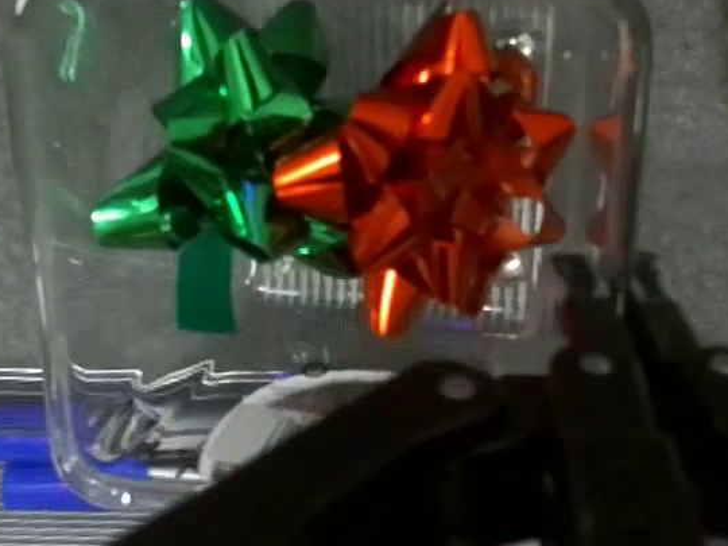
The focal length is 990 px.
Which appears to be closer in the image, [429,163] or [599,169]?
[429,163]

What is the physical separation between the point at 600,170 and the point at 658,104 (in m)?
0.026

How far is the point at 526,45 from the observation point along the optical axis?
28.4 cm

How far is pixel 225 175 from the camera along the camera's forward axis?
0.209 meters

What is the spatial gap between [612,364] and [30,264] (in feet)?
0.778

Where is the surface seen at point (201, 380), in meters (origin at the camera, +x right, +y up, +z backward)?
(-0.052, -0.035, -0.327)

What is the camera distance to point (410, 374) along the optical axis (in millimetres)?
124

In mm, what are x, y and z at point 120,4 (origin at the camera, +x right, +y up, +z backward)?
(-70, 78, -289)

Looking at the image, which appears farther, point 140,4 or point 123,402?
point 123,402

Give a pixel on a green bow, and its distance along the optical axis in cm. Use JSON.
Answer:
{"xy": [246, 91], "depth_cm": 20.7}

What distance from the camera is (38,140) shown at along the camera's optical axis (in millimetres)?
306

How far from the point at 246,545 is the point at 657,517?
38 mm

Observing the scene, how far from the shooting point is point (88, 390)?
1.090ft

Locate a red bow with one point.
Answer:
[448,178]

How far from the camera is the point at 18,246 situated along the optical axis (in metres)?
0.317

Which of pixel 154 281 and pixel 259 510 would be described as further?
pixel 154 281

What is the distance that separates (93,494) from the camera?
1.047 feet

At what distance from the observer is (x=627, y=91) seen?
0.949 ft

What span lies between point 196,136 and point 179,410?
135 mm
